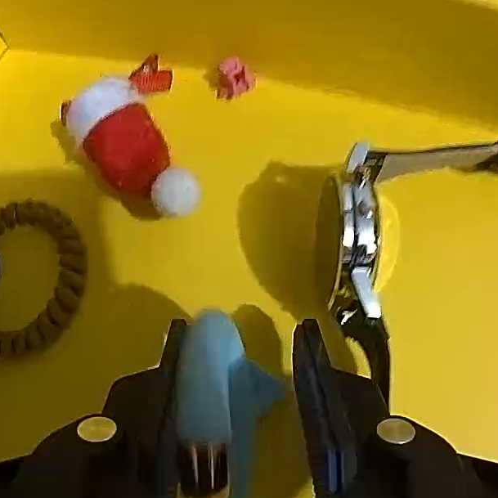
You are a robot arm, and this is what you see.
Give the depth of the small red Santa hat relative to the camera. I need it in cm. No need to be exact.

around 16 cm

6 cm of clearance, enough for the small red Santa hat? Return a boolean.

true

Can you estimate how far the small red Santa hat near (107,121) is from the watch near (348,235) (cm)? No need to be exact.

around 9 cm

